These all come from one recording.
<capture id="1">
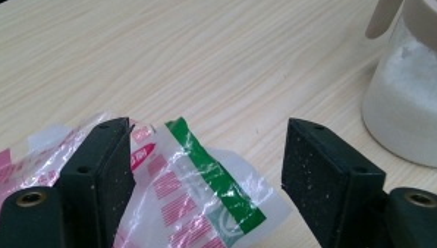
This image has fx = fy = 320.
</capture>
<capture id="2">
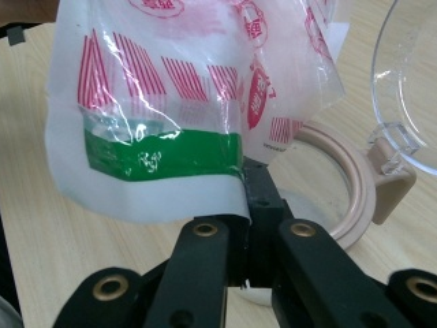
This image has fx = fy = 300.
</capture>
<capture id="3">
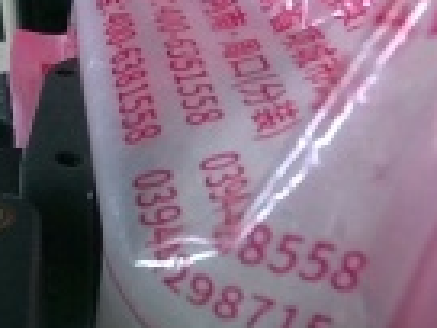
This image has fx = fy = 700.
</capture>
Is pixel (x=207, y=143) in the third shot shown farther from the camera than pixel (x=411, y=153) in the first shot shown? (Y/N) N
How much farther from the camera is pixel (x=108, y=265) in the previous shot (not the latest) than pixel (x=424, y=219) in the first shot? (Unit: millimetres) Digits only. 144
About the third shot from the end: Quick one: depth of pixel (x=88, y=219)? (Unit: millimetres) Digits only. 74
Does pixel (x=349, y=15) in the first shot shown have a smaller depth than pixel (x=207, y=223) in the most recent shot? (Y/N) N
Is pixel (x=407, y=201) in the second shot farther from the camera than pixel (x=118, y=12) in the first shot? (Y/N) N
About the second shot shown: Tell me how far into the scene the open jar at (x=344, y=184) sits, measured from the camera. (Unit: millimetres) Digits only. 145
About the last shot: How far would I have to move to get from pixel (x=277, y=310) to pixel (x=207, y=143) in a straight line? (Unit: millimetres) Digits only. 20
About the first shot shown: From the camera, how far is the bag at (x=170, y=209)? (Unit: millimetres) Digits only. 149
